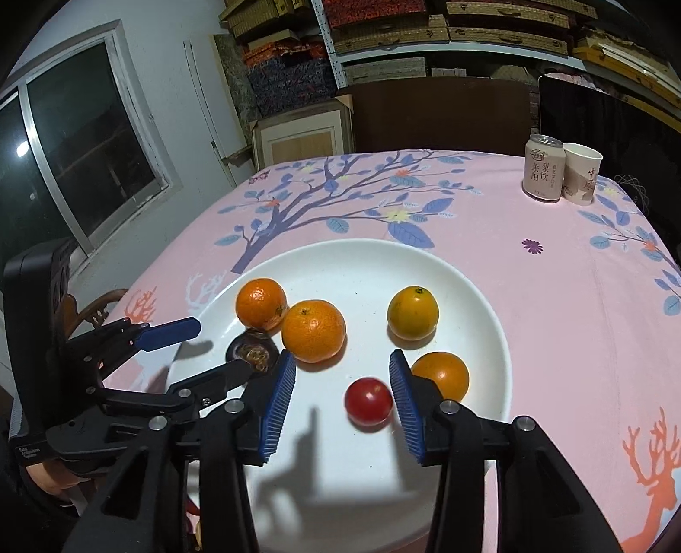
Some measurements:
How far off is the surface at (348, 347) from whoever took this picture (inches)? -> Around 8.0 in
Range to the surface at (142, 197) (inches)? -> Around 41.9 in
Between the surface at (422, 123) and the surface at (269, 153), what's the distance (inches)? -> Around 34.0 in
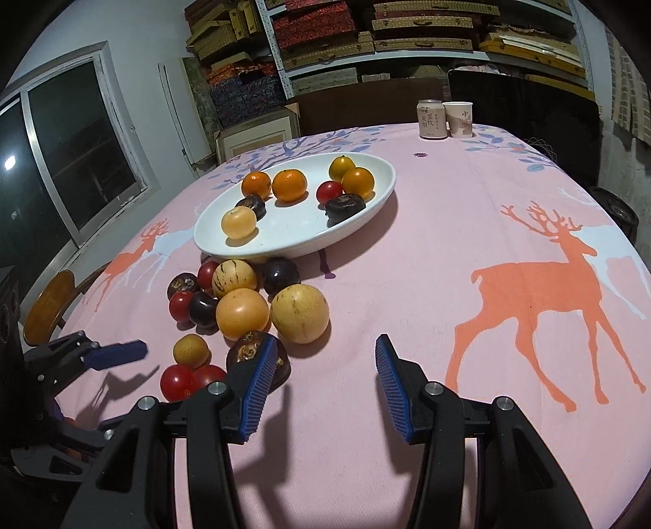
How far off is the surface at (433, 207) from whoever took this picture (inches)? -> Around 10.1 in
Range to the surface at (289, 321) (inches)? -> Around 5.9 in
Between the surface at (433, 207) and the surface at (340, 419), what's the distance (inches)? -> Around 9.2 in
